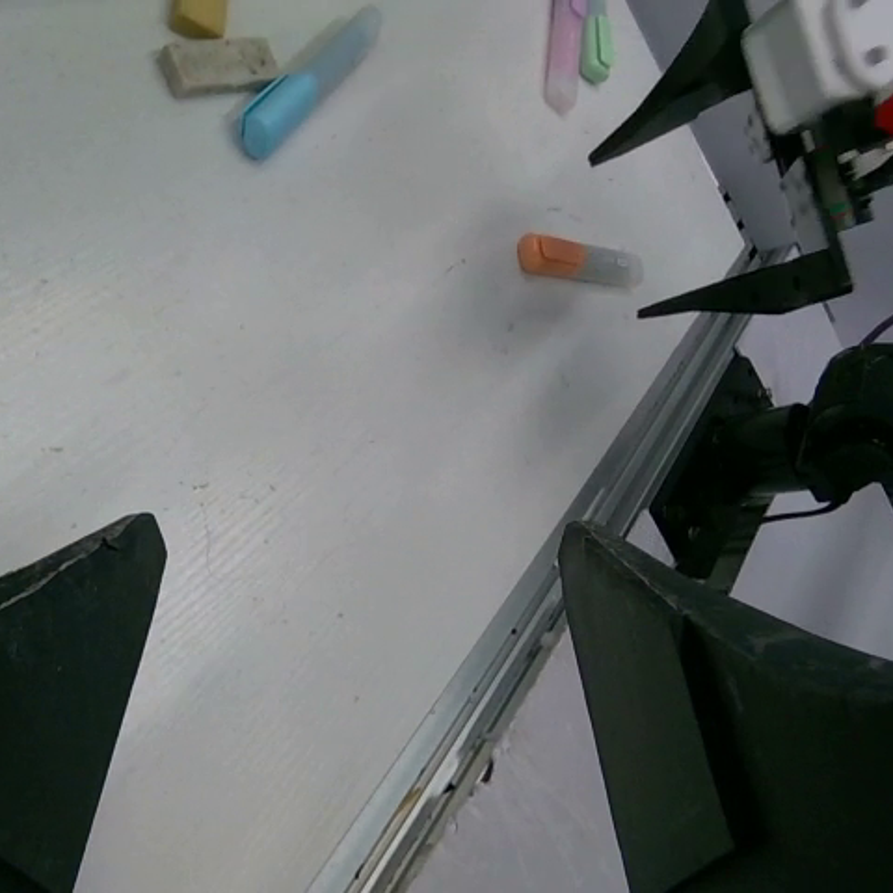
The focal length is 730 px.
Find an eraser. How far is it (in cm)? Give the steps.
Location: (209, 66)
Edges: (216, 42), (221, 92)
Span in the image = √((221 − 216)² + (92 − 42)²) = 50 px
Physical span ≈ 2.2 cm
Distance from the camera = focal length × physical span ÷ span in the image = 730 × 2.2 ÷ 50 = 32.1 cm
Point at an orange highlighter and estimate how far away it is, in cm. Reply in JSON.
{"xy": [544, 255], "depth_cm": 43.9}
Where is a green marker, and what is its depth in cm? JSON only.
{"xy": [598, 32], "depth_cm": 52.5}
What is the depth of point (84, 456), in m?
0.272
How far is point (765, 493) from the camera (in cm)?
52.3
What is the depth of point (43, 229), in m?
0.276
